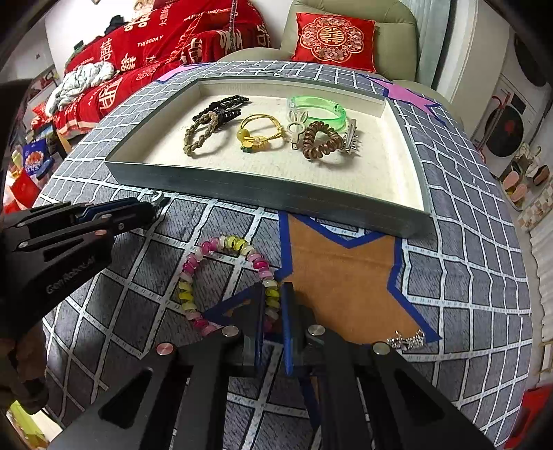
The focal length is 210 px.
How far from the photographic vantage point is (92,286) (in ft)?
0.428

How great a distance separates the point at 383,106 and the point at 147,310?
357 millimetres

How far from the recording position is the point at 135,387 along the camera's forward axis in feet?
0.138

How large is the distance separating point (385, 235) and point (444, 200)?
106 millimetres

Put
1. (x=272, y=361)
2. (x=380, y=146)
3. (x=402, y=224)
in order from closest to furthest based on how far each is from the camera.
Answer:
(x=272, y=361)
(x=402, y=224)
(x=380, y=146)

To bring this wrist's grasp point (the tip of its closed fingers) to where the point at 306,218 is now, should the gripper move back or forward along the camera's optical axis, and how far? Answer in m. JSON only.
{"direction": "forward", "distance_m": 0.030}

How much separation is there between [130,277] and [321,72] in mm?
502

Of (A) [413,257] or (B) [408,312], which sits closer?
(B) [408,312]

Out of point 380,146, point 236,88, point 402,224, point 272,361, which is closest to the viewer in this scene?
point 272,361

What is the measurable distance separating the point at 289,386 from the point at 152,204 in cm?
17.2

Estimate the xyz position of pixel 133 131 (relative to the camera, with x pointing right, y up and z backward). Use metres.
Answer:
(-0.158, 0.120, -0.184)

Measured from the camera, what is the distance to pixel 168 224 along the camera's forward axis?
0.158 meters

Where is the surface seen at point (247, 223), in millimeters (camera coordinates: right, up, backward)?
(-17, 10, -158)

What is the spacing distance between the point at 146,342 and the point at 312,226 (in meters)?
0.146

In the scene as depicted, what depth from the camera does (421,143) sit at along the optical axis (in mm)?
219

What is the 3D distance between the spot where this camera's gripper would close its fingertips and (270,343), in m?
0.030

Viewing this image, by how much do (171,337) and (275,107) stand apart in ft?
0.915

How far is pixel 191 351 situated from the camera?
6.2 cm

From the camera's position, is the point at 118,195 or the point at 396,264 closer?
the point at 396,264

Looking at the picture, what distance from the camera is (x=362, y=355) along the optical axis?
0.202ft

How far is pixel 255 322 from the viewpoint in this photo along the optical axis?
7.8 cm

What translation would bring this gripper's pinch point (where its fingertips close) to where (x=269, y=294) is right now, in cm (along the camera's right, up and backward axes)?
(-0.2, 0.0, 0.0)

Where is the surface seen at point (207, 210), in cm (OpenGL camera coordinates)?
(-5.1, 2.0, -16.3)

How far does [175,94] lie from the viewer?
229 mm

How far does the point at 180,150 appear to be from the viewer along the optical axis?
20.4 cm

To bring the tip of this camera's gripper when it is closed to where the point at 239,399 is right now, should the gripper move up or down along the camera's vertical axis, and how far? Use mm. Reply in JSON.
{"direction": "down", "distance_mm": 60}

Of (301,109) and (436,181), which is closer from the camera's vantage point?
(436,181)
